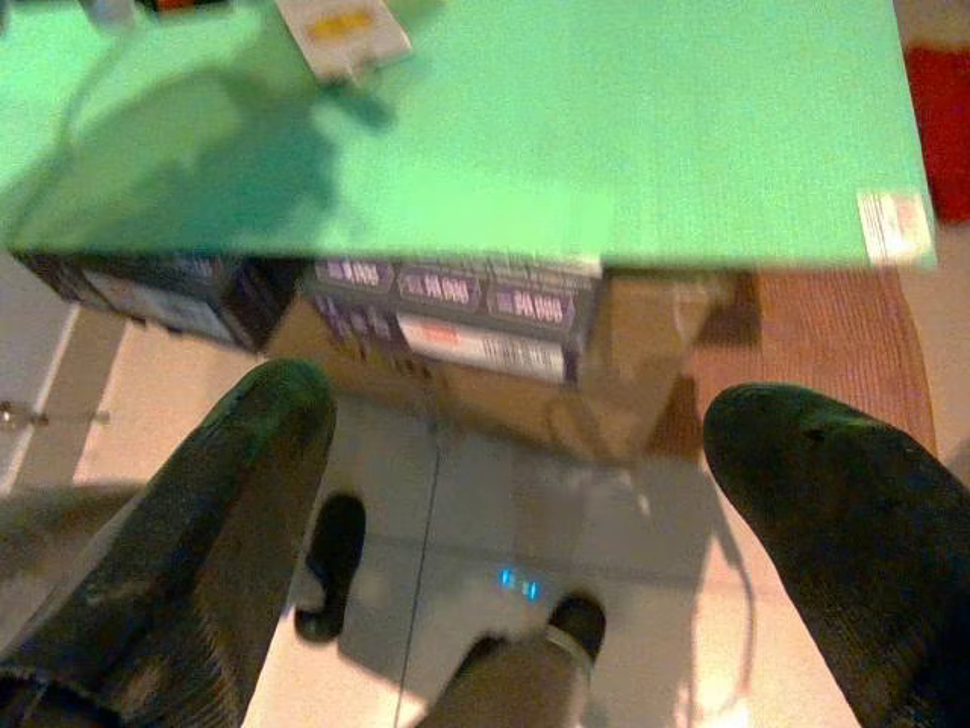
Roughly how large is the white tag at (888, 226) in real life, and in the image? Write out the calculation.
Real size ≈ 2.3 cm
Opposite edges: (865, 231), (926, 220)
Apparent size = √((926 − 865)² + (231 − 220)²) = 62 px
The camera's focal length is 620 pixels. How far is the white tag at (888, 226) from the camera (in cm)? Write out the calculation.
Depth = focal length × real size ÷ apparent size = 620 × 2.3 ÷ 62 = 23.0 cm
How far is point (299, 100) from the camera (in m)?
0.304
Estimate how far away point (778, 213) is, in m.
0.245
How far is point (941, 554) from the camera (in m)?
0.059
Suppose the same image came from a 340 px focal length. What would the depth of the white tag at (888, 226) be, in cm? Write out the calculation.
Depth = focal length × real size ÷ apparent size = 340 × 2.3 ÷ 62 = 12.6 cm
